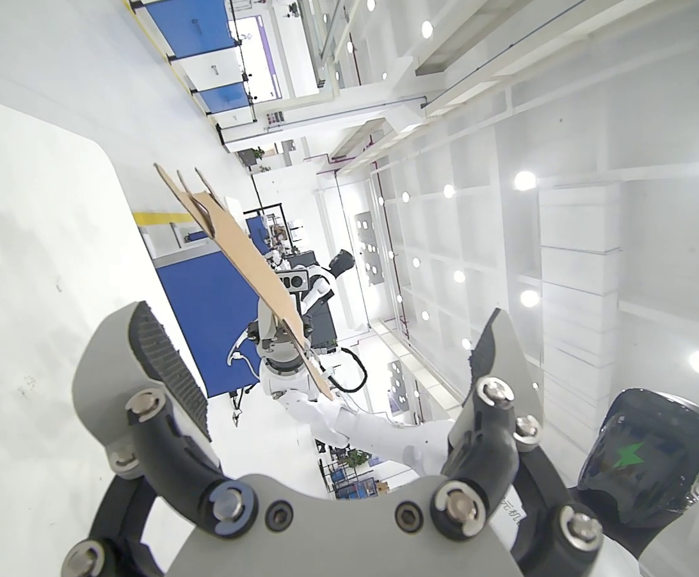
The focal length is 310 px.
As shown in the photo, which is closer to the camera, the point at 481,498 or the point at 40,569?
the point at 481,498

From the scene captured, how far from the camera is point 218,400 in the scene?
2.634 m

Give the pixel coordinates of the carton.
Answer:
[240, 246]

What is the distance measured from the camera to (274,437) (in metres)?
4.043

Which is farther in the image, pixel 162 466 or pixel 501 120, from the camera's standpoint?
pixel 501 120

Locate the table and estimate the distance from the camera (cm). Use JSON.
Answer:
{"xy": [23, 246], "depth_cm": 32.6}

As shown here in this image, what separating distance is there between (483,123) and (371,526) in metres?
4.993

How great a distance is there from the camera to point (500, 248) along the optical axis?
4.283 m

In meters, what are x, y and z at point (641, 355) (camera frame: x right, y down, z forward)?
(3.027, 0.688, 3.021)

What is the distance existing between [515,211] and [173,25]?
16.336 ft

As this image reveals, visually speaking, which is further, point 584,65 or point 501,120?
point 501,120

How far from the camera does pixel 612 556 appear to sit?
1.163 ft

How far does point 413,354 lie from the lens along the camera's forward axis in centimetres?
707.7

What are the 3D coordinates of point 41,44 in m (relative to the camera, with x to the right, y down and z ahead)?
(-1.659, -1.326, 1.493)

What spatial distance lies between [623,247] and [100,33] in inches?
198.00

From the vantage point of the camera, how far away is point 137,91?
2.819 metres

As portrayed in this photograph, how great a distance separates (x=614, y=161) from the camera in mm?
2864

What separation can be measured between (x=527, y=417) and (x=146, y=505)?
0.344 feet

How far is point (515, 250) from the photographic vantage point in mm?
4148
